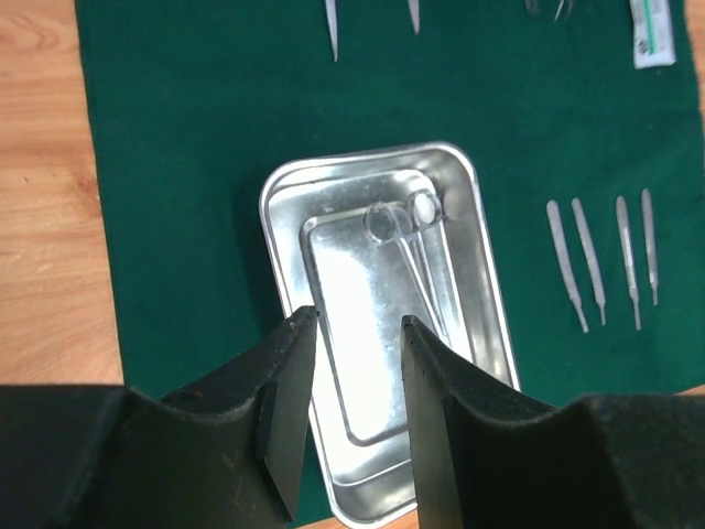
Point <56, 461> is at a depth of 3.1 cm.
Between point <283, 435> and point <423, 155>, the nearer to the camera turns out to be point <283, 435>.
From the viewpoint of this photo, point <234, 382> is 8.3 cm away.
